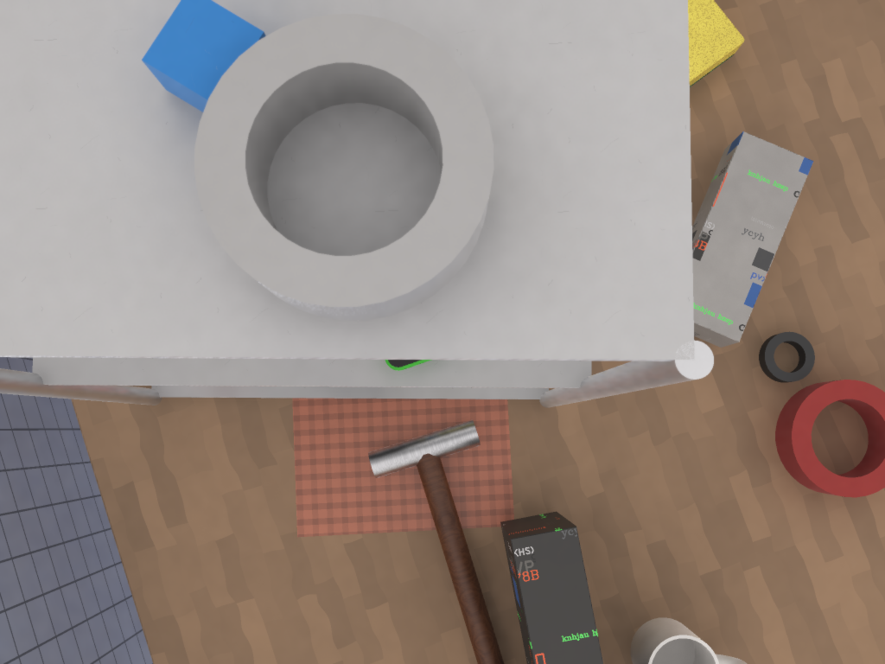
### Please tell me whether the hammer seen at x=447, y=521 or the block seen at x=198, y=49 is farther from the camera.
hammer

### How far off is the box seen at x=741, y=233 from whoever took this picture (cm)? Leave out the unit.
96.6

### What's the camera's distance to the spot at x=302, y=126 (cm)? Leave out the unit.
43.1

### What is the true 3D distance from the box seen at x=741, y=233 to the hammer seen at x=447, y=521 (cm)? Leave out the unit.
40.3

